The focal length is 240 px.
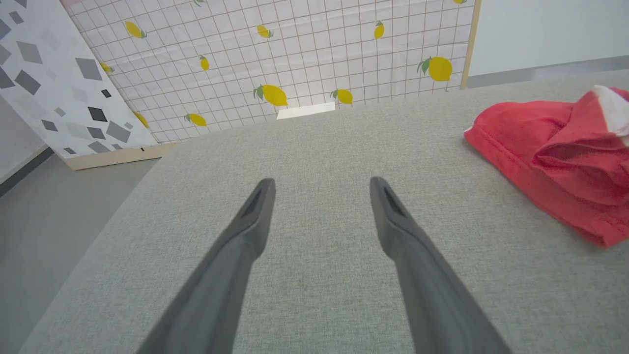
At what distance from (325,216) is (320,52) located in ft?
2.352

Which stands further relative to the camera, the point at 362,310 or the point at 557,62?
the point at 557,62

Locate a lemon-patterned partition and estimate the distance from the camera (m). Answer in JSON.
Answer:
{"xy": [295, 59], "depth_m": 0.817}

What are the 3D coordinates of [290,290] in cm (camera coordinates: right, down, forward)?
(-1.8, 9.4, 18.2)

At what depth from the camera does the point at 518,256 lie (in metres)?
0.165

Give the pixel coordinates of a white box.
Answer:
(305, 110)

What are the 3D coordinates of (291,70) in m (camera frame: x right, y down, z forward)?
(-0.078, -0.340, 0.840)

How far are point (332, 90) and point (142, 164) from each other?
3.137 feet

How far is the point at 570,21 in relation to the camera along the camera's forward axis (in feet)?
2.833

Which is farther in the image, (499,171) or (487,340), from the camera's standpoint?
(499,171)

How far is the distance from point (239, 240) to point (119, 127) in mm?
1261

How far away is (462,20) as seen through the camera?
2.383 ft

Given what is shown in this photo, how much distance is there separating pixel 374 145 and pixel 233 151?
202mm

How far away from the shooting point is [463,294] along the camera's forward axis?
5.8 centimetres

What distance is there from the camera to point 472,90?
0.375 meters

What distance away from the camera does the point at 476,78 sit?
1.024 metres

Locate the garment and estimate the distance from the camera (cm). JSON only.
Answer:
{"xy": [555, 147], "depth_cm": 17.2}

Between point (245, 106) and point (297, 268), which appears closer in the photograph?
point (297, 268)

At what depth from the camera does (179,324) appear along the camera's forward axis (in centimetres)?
5.1

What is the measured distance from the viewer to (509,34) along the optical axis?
35.58 inches
